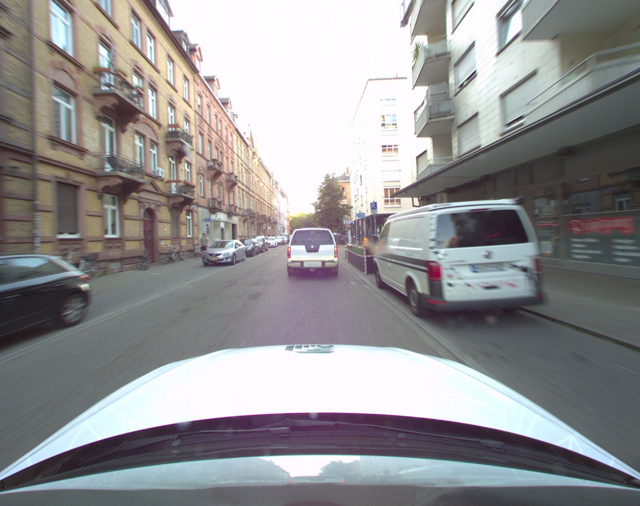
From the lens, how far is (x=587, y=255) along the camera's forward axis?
8.15m

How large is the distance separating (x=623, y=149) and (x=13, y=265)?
1223cm

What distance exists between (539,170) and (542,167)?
0.12 m

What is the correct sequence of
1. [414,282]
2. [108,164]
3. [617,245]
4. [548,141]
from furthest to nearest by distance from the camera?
1. [108,164]
2. [548,141]
3. [617,245]
4. [414,282]

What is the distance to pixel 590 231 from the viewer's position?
26.2ft

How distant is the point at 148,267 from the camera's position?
14821 millimetres

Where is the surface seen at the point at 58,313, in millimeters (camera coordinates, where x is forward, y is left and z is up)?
(5144, 4676, -1049)

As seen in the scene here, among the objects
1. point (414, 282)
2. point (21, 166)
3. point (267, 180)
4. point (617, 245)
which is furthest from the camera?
point (267, 180)

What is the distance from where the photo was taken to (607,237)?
24.8ft

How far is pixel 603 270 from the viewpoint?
7.71 metres

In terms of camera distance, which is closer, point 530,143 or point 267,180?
point 530,143

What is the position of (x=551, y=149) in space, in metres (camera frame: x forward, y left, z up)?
(8.55, -6.49, 2.90)

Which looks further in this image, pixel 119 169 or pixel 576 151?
pixel 119 169

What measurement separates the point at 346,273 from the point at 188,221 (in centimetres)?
1609

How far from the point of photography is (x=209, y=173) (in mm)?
26360

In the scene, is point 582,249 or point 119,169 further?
point 119,169

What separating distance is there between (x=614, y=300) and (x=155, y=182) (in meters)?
19.4

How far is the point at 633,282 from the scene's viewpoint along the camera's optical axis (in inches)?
271

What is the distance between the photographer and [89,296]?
5.82 m

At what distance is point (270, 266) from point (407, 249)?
10.0 m

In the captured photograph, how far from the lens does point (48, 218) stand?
9987 millimetres

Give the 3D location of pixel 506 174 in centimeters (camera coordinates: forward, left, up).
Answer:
(1100, -671, 283)

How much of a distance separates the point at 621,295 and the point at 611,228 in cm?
236
